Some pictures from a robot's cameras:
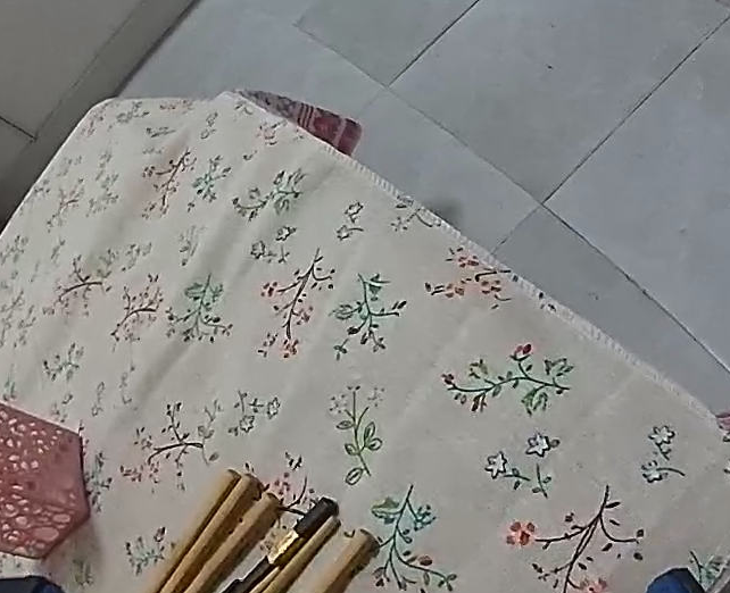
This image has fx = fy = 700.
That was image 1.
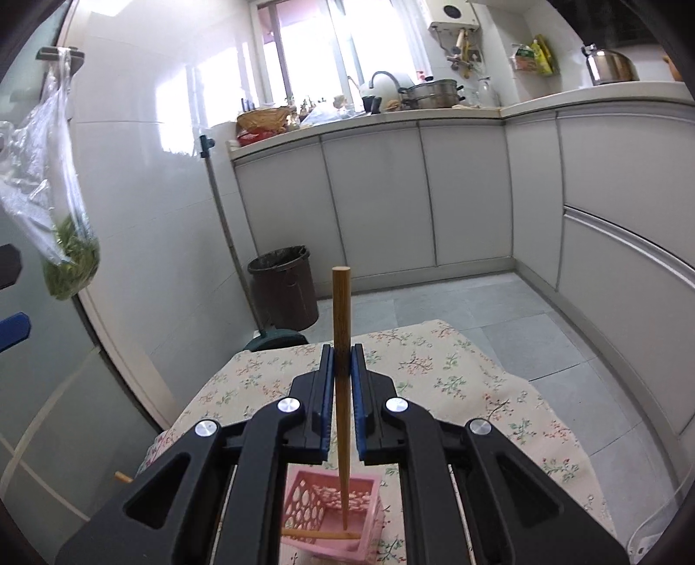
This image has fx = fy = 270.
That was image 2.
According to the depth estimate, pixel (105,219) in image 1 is 52.9 cm from the camera.
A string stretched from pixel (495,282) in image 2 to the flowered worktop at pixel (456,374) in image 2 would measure 92.9 cm.
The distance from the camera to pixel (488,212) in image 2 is 104.9 cm.
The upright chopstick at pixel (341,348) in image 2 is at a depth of 11.3 cm.
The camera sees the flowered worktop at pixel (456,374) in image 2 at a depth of 37.0 cm.
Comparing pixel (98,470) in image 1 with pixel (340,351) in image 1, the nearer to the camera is pixel (340,351) in image 1.
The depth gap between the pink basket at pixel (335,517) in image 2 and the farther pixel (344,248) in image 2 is 97.1 cm.
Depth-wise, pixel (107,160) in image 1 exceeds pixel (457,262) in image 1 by 25.8 cm.
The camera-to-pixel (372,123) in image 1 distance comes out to 83.5 cm.
